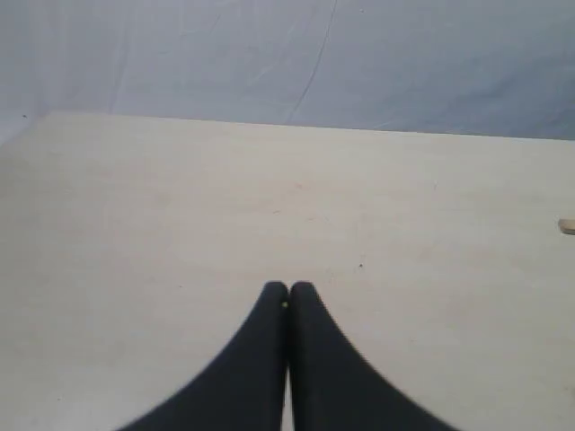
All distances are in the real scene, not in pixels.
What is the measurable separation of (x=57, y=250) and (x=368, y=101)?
570 mm

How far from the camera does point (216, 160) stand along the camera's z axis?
1.948 feet

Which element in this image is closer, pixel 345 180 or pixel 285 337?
pixel 285 337

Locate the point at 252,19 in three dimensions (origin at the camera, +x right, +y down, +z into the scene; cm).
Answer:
(-5.4, -28.3, 71.3)

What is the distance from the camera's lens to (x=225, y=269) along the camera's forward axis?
1.334ft

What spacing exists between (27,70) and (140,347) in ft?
1.764

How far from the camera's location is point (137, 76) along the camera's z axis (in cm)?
71.9

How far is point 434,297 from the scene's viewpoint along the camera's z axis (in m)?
0.383

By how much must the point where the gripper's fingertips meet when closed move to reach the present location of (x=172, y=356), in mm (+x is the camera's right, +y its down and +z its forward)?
(-85, 85, 205)

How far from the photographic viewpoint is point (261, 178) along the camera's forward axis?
0.557 meters

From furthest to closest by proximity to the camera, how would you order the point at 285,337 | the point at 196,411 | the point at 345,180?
1. the point at 345,180
2. the point at 285,337
3. the point at 196,411

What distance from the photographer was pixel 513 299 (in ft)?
1.260

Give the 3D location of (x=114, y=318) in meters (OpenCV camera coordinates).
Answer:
(-0.136, 0.097, 0.354)

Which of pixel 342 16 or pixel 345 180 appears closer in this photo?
pixel 345 180

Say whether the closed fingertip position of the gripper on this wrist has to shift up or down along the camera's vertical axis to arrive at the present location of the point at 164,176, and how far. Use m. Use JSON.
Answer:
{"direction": "up", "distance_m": 0.056}

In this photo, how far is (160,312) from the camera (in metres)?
0.361

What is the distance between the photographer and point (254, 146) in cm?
63.3

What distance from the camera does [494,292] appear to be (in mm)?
391

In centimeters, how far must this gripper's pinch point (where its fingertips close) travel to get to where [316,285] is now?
27.8

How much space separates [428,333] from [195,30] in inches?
22.55

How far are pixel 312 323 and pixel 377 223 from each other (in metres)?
0.396

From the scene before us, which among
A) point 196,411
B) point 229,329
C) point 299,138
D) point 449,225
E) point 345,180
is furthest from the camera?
point 299,138

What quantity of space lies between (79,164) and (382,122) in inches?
20.34

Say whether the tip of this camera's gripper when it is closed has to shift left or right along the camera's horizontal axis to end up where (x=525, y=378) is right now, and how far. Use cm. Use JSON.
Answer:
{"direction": "right", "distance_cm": 16.8}

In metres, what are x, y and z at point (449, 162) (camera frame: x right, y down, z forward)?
(0.223, -0.044, 0.604)

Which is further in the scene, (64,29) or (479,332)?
(64,29)

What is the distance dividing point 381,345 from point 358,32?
55.7 cm
